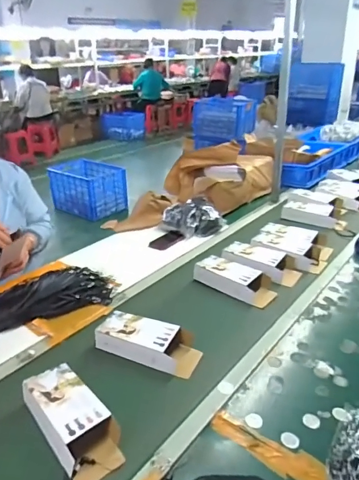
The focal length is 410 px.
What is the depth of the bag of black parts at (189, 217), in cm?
167.4
